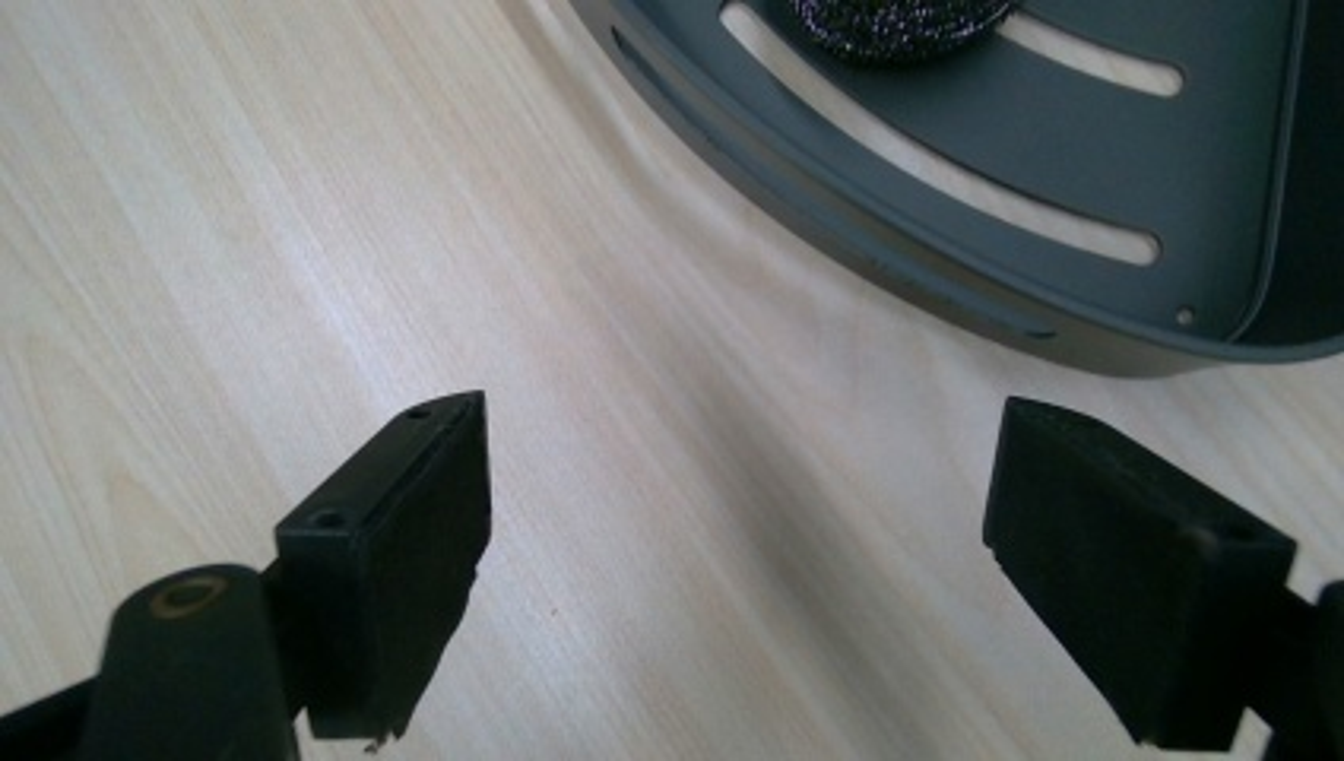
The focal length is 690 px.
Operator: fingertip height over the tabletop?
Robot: The tool tip's height over the tabletop is 5.3 cm.
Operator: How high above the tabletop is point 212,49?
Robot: Measured up from the tabletop, point 212,49 is at 0.0 cm.
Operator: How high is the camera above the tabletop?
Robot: The lens's height over the tabletop is 16.6 cm.
